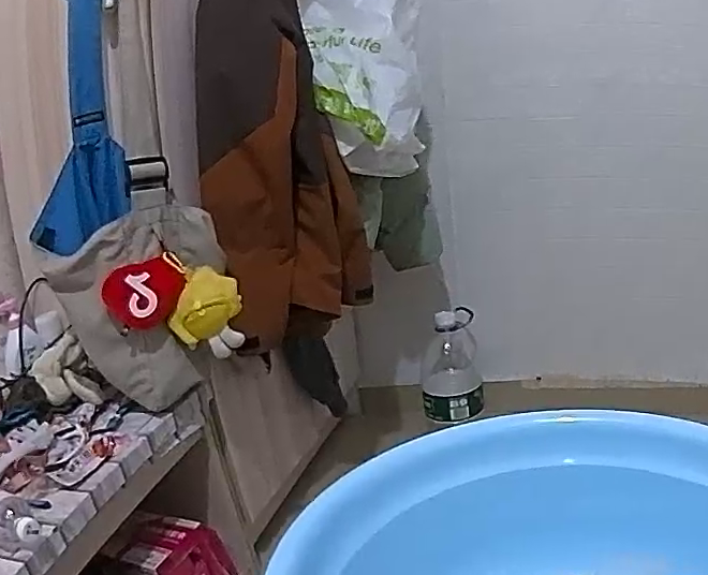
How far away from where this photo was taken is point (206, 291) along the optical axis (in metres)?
0.987

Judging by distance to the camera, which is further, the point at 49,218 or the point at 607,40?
the point at 607,40

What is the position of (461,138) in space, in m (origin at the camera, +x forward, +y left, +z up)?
(1.624, -0.251, 0.377)

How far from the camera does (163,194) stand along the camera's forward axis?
3.350 ft

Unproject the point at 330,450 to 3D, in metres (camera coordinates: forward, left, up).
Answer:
(1.715, 0.066, -0.422)

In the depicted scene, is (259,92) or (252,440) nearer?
(259,92)

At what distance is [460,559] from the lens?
333mm

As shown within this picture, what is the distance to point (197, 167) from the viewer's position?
42.67 inches

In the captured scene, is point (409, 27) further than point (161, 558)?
Yes

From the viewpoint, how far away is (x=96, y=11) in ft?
3.158

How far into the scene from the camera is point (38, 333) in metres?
1.195

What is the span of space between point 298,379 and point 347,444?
36.6 centimetres

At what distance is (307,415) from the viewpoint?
1.510m

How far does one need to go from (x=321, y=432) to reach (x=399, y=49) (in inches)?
36.48

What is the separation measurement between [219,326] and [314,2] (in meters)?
0.668

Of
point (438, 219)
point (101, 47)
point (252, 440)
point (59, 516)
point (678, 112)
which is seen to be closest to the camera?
point (59, 516)

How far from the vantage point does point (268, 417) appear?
4.421ft

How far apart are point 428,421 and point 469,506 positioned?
144.3cm

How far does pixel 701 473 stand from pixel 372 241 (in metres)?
1.133

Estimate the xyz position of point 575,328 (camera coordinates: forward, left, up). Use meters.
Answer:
(1.658, -0.576, -0.101)

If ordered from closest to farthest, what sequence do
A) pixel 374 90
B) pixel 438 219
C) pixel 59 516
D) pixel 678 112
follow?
pixel 59 516, pixel 374 90, pixel 678 112, pixel 438 219

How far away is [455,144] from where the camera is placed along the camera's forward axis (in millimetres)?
1635

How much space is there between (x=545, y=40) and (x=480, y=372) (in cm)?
89.9
